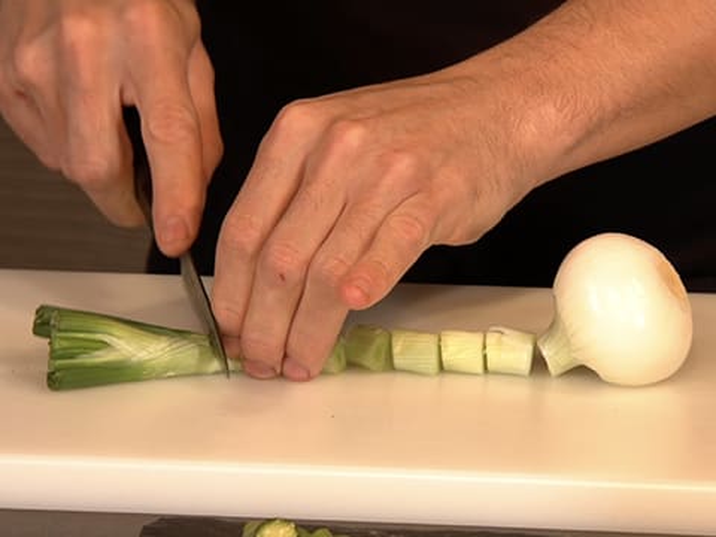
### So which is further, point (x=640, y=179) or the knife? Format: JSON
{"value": "point (x=640, y=179)"}

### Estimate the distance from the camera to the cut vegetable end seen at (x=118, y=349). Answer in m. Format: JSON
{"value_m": 0.925}

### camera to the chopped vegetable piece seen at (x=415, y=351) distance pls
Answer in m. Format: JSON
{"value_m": 0.935}

